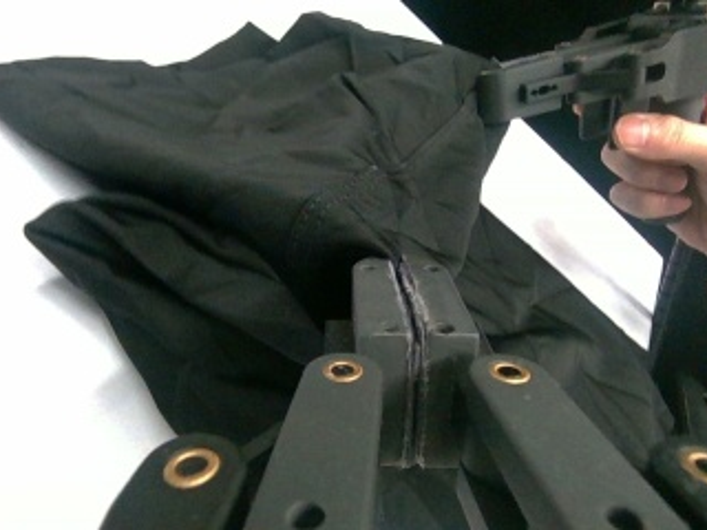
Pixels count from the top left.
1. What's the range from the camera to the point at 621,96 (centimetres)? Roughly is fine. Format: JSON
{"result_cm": 22}
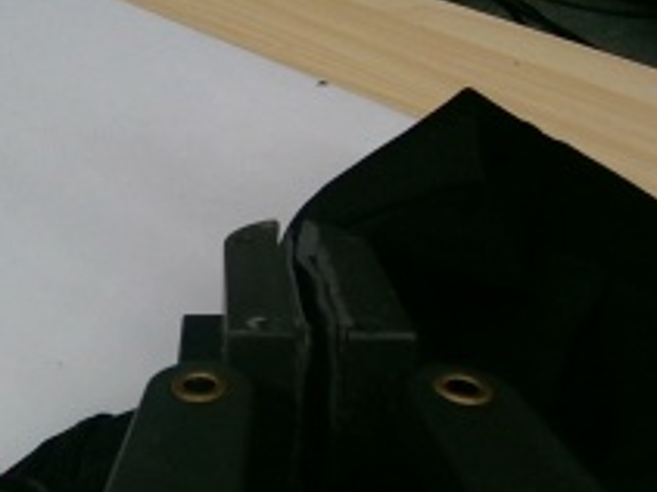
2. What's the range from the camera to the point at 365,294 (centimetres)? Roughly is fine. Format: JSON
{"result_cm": 9}
